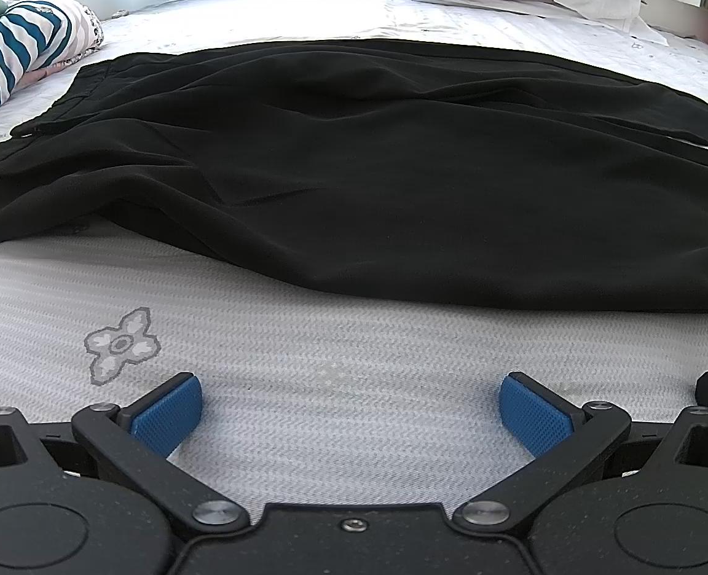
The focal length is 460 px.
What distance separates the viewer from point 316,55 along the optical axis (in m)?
0.33

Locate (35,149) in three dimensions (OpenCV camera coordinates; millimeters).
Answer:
(-211, -89, 236)

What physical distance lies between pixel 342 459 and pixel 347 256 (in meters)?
0.09

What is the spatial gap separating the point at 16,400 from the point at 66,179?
0.12 m

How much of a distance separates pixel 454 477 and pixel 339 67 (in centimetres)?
30.1

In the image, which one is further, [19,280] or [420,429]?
[19,280]

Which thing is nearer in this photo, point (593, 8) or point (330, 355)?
point (330, 355)

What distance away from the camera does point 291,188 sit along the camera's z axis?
21.9 centimetres

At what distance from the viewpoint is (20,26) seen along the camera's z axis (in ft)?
1.66

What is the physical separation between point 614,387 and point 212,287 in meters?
0.17

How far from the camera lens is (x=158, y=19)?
97.7 centimetres

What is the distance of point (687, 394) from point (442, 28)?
74.8 cm

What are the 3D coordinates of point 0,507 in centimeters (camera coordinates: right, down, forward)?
(-5.6, 3.5, 4.9)

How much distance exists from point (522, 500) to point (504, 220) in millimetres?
165

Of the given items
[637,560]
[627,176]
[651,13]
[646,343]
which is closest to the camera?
[637,560]

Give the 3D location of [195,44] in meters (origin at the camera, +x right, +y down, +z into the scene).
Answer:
(-0.258, -0.392, 0.629)

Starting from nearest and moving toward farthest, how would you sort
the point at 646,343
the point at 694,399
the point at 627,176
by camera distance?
1. the point at 694,399
2. the point at 646,343
3. the point at 627,176

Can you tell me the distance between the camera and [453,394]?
14.7 cm

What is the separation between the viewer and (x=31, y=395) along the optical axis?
0.507ft

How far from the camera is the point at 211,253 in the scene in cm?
20.3

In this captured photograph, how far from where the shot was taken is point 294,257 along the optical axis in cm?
18.7

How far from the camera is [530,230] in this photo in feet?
0.66

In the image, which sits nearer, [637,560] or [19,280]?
[637,560]
